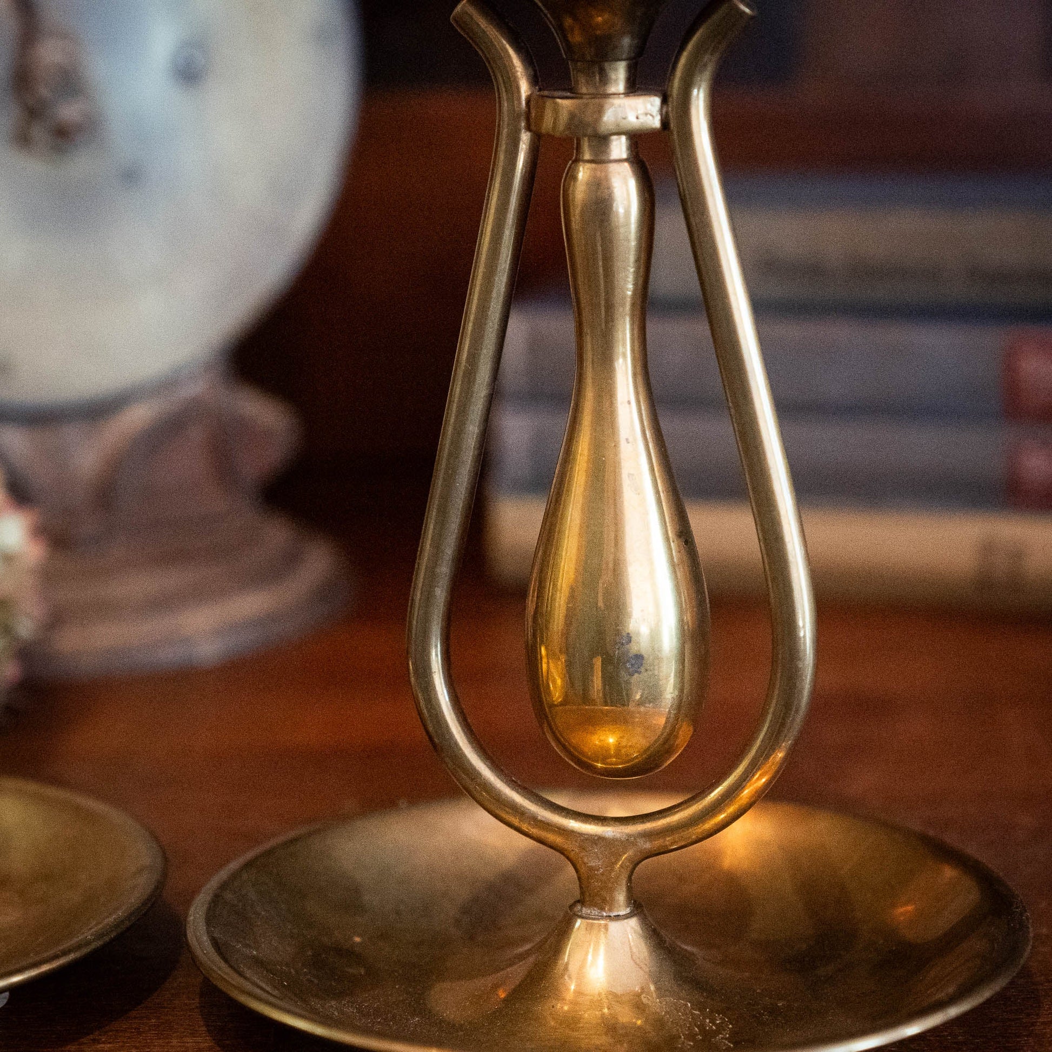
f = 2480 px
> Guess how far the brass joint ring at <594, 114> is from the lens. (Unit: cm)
37 centimetres.
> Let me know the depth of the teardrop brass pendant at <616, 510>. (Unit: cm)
38 centimetres.
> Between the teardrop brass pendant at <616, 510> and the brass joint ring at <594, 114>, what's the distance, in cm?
6 centimetres.
